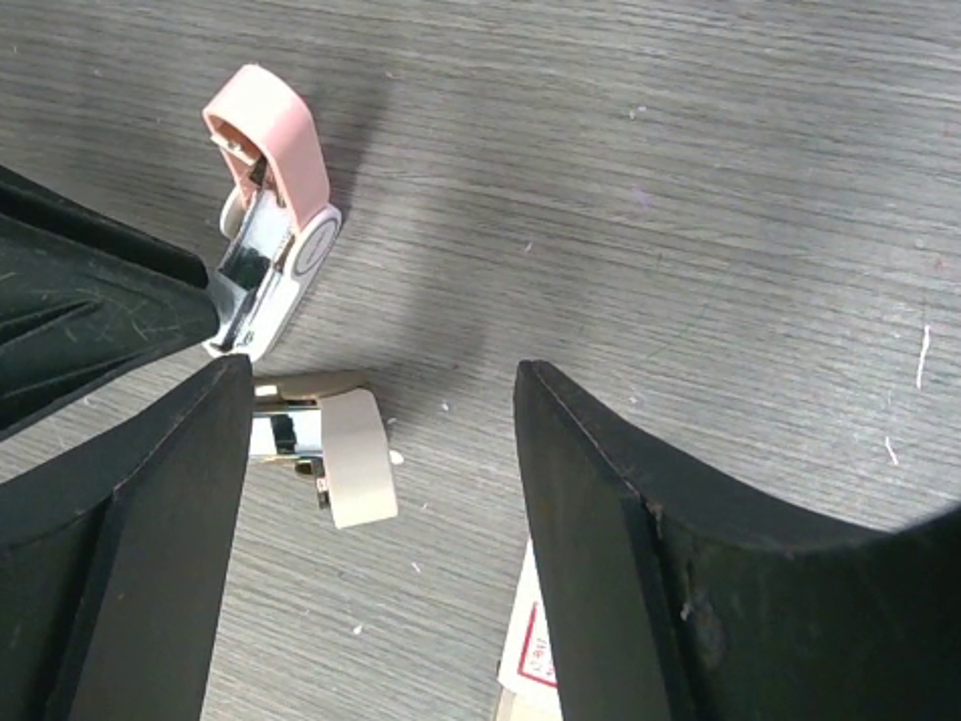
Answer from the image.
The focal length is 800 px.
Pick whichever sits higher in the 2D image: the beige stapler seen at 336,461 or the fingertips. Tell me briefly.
The fingertips are higher in the 2D image.

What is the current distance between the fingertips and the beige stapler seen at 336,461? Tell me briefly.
The beige stapler seen at 336,461 lies roughly 4.1cm from the fingertips.

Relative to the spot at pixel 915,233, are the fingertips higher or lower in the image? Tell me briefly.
In the image, the fingertips appear lower than the spot at pixel 915,233.

